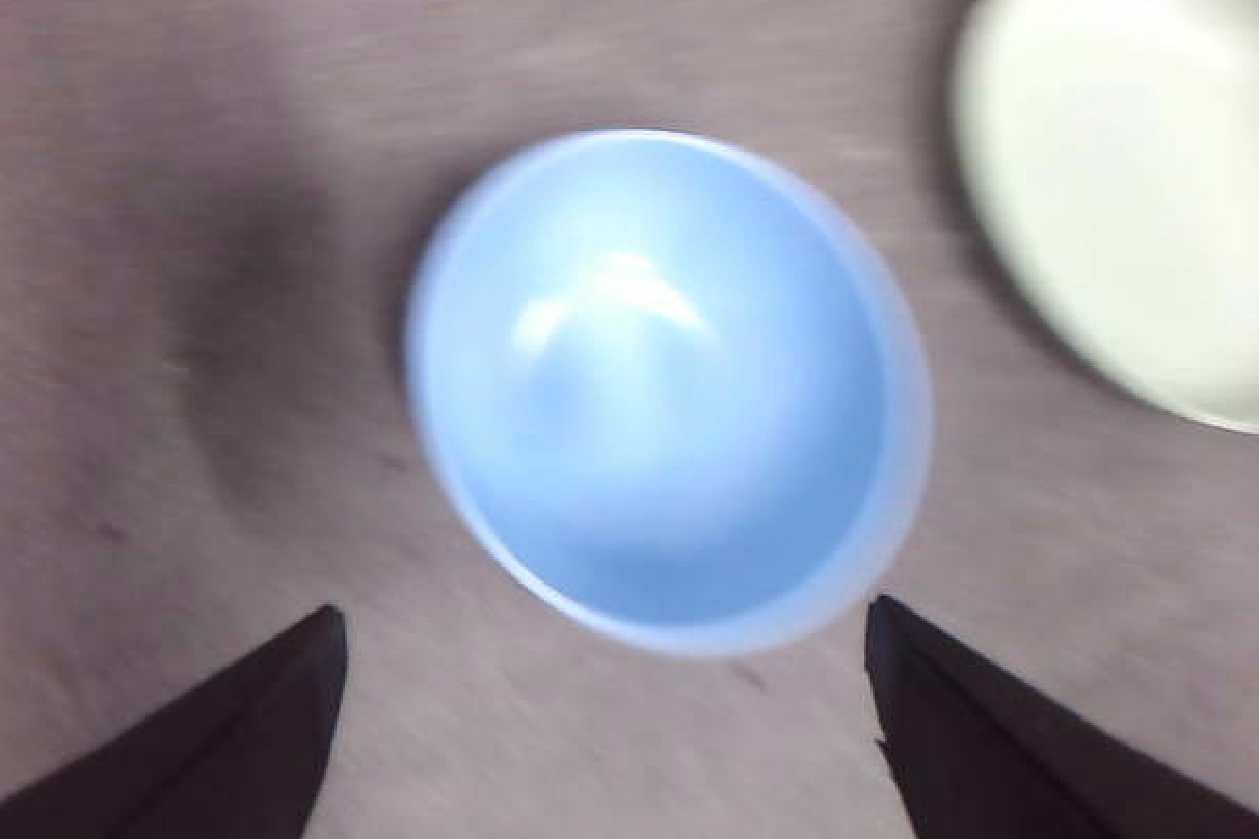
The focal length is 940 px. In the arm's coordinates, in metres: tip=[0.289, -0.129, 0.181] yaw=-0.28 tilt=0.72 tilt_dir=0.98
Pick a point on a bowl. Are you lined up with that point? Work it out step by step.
Bowl: at (670, 389)
Where the gripper would land if it went straight down: (476, 676)
Offset right in the image ≈ 0.054 m
Offset up in the image ≈ 0.084 m
Image right, in the arm's axes = (cos(yaw), sin(yaw)) = (cos(-0.28), sin(-0.28)) = (0.961, -0.276)
Image up, in the arm's axes = (-sin(yaw), cos(yaw)) = (0.276, 0.961)
Move = offset right × image right + offset up × image up = 0.054 × (0.961, -0.276) + 0.084 × (0.276, 0.961) = (0.075, 0.066) m
Target = tip + move = (0.289, -0.129) + (0.075, 0.066) = (0.364, -0.063) m
Length of the move = √(0.075² + 0.066²) = 0.100 m
Lined up (within 0.02 m)? 0.100 ≥ 0.02, so no
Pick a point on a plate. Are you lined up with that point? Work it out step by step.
Plate: at (1122, 171)
Where the gripper would land if it went straight down: (476, 676)
Offset right in the image ≈ 0.242 m
Offset up in the image ≈ 0.189 m
Image right, in the arm's axes = (cos(yaw), sin(yaw)) = (cos(-0.28), sin(-0.28)) = (0.961, -0.276)
Image up, in the arm's axes = (-sin(yaw), cos(yaw)) = (0.276, 0.961)
Move = offset right × image right + offset up × image up = 0.242 × (0.961, -0.276) + 0.189 × (0.276, 0.961) = (0.285, 0.115) m
Target = tip + move = (0.289, -0.129) + (0.285, 0.115) = (0.574, -0.014) m
Length of the move = √(0.285² + 0.115²) = 0.307 m
Lined up (within 0.02 m)? 0.307 ≥ 0.02, so no
